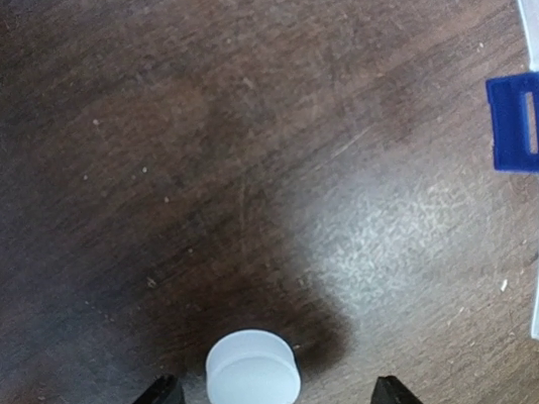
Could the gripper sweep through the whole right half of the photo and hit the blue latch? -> Yes.
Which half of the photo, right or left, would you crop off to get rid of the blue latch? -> Right.
